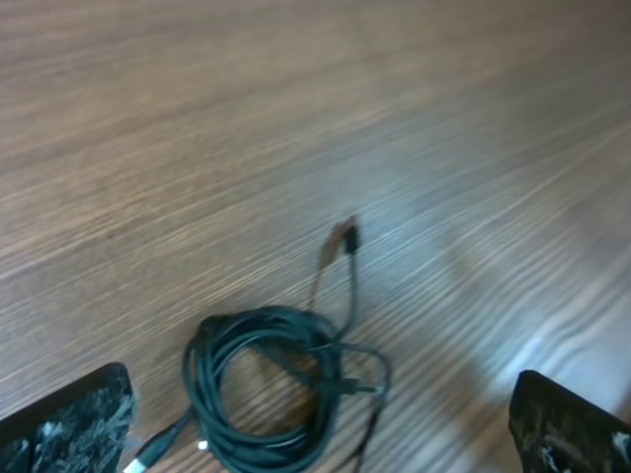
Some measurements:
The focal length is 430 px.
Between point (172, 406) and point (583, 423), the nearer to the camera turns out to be point (583, 423).
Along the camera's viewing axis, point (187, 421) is 234 millimetres out.
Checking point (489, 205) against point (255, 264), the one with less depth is point (255, 264).
